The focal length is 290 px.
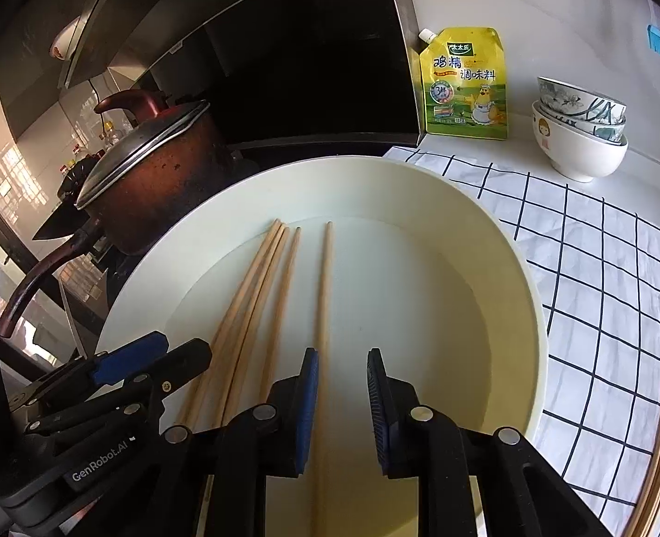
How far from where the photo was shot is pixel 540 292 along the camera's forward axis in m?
0.176

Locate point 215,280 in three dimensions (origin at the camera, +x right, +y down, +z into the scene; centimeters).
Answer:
(-10.6, 1.0, 24.8)

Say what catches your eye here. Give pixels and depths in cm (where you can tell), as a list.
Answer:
- white checked cloth [619, 274]
- basin [517, 255]: 11.2 cm

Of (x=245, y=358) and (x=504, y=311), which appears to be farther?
(x=245, y=358)

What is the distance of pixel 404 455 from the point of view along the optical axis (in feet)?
0.203

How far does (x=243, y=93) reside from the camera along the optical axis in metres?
0.443

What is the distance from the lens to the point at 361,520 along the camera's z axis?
0.334 feet

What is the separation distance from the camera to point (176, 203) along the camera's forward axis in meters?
0.239

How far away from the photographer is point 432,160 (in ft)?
0.993

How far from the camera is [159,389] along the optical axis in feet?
0.337

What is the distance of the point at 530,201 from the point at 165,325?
0.374 m

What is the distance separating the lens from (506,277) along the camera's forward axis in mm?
122

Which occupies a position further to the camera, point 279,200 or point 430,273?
point 279,200

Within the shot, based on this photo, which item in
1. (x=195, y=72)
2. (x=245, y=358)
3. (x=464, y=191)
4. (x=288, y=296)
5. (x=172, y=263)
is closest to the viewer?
(x=464, y=191)

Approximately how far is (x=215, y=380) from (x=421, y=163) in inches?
11.75

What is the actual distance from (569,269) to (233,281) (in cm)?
29.1

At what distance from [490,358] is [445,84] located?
1.209ft

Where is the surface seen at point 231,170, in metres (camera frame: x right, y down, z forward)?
(-0.110, -0.110, 0.292)
